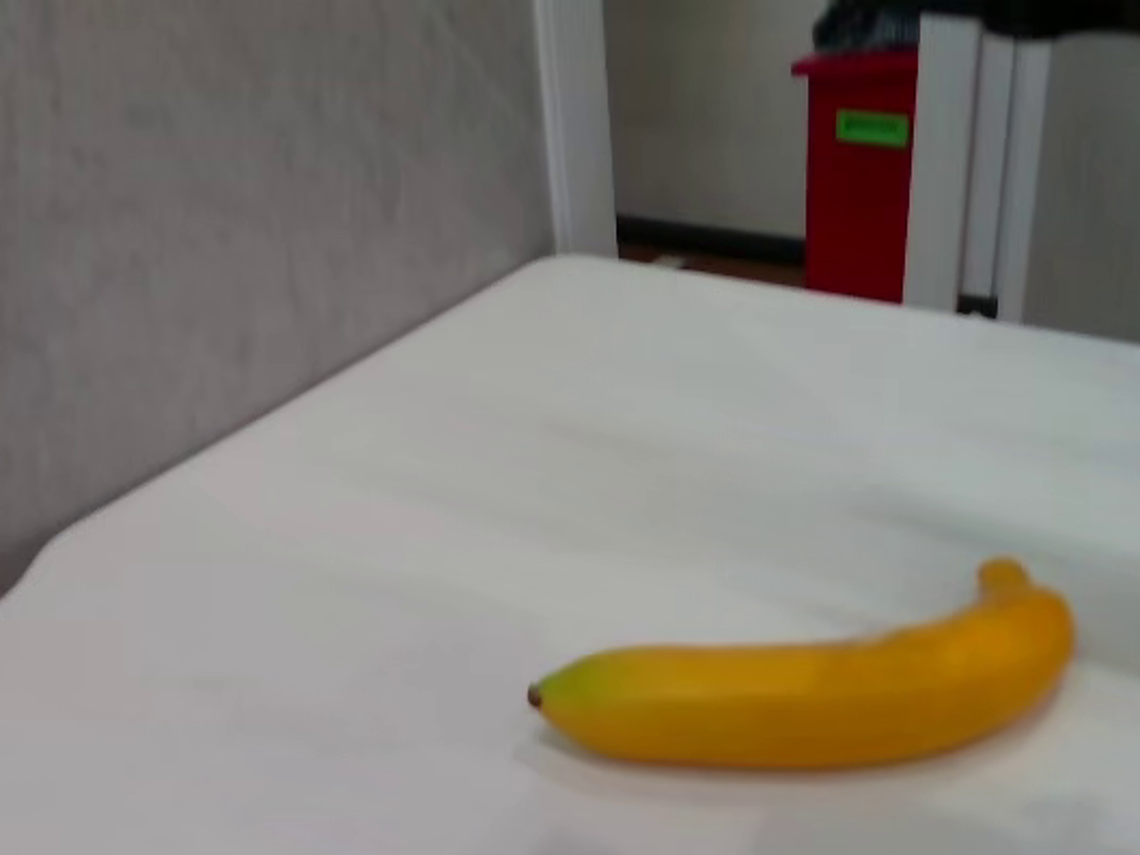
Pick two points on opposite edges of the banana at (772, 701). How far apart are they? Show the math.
Actual size: about 16.8 cm
Edge pixels: (580, 747), (1073, 631)
Apparent size = sqrt((1073 - 580)^2 + (747 - 631)^2) = 506 px
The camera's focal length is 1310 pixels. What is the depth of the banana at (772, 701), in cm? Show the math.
Depth = focal length * actual size / apparent size = 1310 * 16.8 / 506 = 43.5 cm
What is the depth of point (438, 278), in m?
0.789
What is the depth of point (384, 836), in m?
0.417
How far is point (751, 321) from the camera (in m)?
0.721
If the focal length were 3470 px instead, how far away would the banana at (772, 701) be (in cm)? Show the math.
Depth = focal length * actual size / apparent size = 3470 * 16.8 / 506 = 115.2 cm
